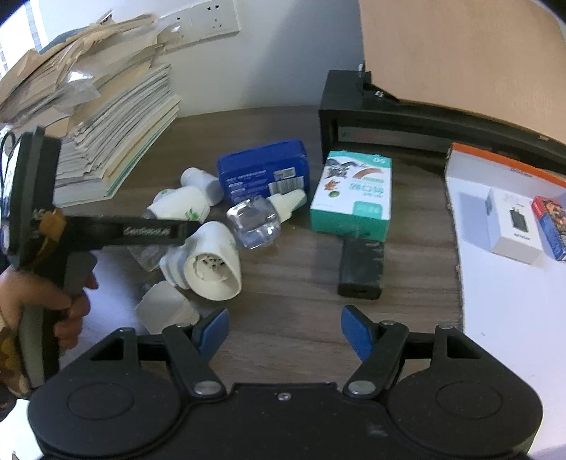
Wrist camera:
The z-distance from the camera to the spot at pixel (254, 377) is 17.4 centimetres.
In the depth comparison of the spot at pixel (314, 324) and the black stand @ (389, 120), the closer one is the spot at pixel (314, 324).
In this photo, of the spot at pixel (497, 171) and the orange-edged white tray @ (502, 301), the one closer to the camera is the orange-edged white tray @ (502, 301).
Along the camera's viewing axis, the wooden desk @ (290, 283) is 21.9 centimetres out.
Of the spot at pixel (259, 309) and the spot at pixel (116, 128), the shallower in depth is the spot at pixel (259, 309).
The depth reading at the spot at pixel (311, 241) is 24.4 centimetres.
